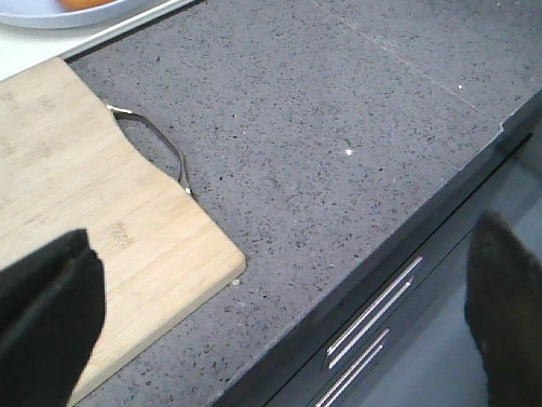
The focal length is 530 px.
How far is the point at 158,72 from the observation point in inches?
17.25

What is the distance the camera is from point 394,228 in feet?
1.164

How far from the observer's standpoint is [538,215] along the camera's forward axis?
4.307 feet

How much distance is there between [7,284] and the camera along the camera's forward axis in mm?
79

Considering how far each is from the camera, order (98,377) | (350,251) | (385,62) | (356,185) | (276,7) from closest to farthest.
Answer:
(98,377) → (350,251) → (356,185) → (385,62) → (276,7)

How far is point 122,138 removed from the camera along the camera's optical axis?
38.1 cm

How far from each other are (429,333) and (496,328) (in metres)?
1.134

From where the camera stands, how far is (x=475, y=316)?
0.101 m

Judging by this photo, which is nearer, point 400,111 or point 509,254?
point 509,254

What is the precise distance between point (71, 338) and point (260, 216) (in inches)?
10.62

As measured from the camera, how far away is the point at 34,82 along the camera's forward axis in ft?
1.349

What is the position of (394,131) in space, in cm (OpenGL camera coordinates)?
(9.5, 5.5, -40.0)

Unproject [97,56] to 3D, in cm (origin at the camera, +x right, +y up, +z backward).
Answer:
(-14.7, 12.5, -45.0)

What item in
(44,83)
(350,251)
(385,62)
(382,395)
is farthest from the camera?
(382,395)

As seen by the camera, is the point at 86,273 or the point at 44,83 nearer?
the point at 86,273

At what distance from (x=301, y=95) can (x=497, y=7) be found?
220 millimetres

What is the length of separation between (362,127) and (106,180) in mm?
190

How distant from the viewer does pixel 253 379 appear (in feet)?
1.089

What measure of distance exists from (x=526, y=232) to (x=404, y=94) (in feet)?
3.347

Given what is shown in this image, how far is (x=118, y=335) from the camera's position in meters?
0.305

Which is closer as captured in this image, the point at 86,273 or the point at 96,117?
the point at 86,273

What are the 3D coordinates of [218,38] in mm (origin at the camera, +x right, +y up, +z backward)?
(-46, 146, -461)
